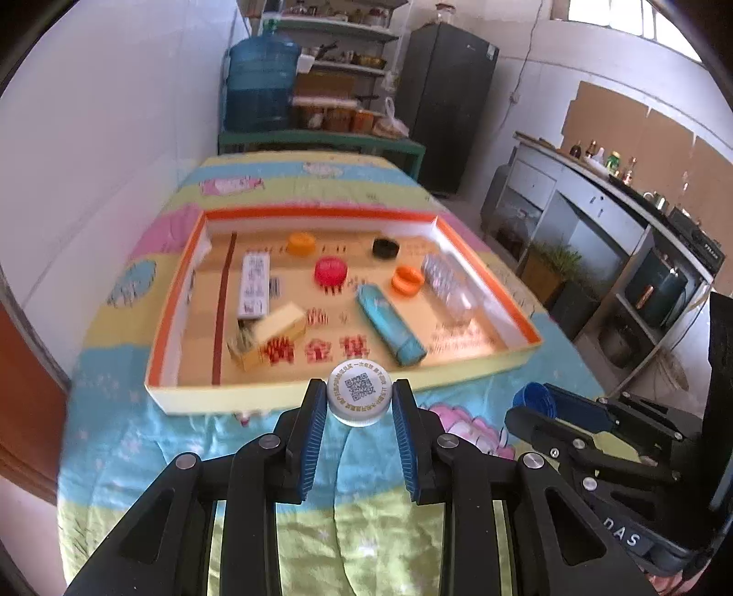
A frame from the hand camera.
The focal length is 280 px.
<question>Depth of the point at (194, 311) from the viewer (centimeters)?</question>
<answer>20.4</answer>
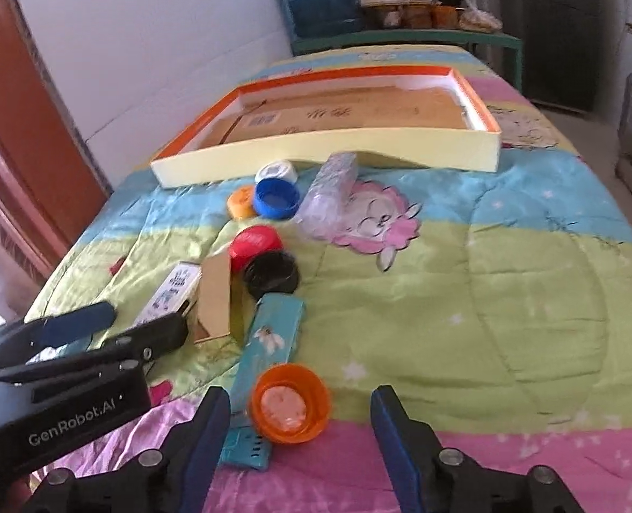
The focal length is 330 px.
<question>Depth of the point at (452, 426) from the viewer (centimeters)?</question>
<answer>10.6</answer>
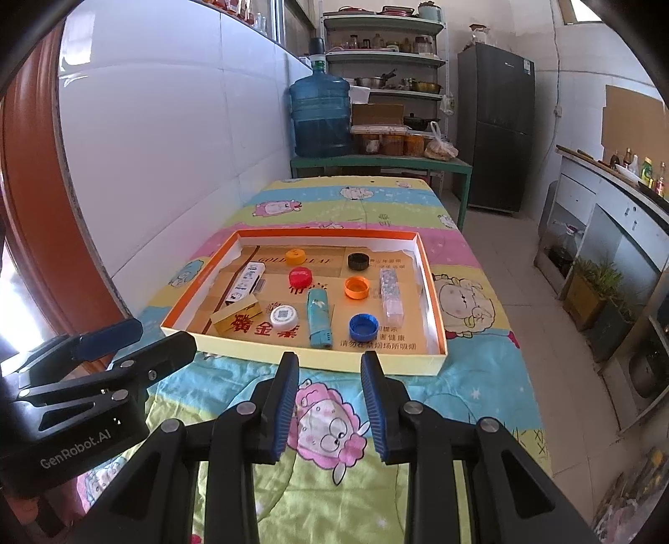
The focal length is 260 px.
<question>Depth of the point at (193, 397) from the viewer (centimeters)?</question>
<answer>21.0</answer>
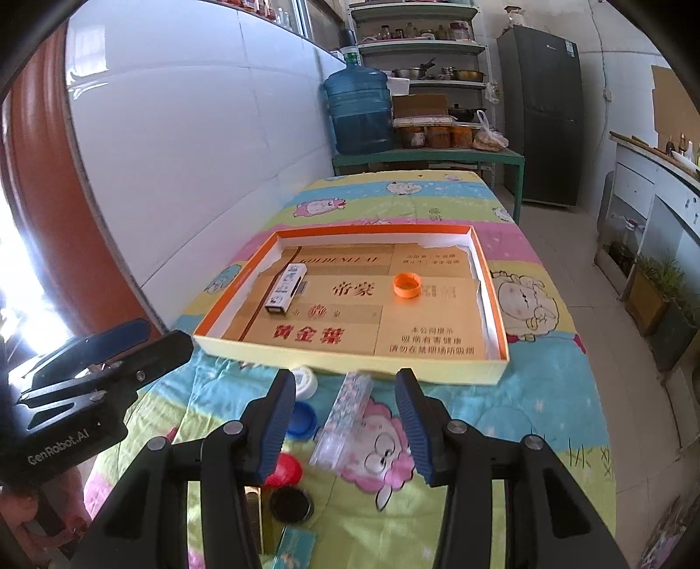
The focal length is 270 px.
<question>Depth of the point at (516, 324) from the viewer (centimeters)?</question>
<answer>23.6</answer>
